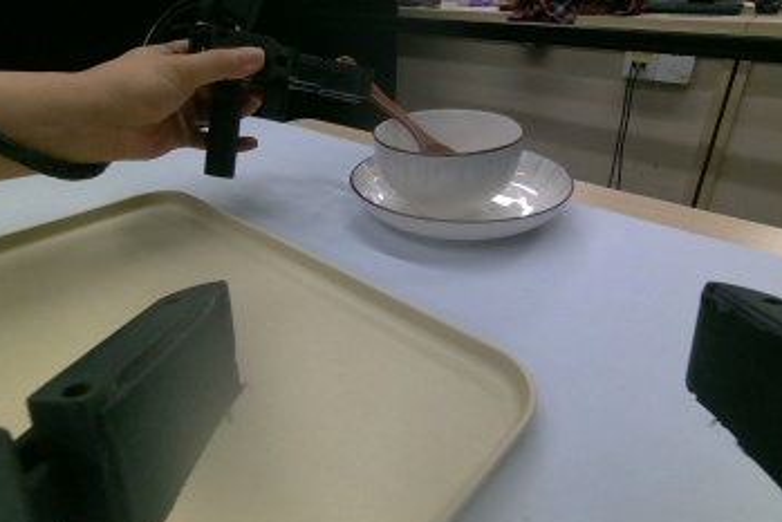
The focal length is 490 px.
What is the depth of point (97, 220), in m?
0.391
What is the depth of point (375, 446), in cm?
21.0
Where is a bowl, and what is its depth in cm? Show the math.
Location: (447, 184)
Opposite edges: (377, 164), (516, 164)
Span in the image = 516 - 377 = 139 px
True span ≈ 10.0 cm
Depth = focal length · true span / span in the image = 490 · 10.0 / 139 = 35.3 cm
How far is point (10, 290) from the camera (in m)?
0.314
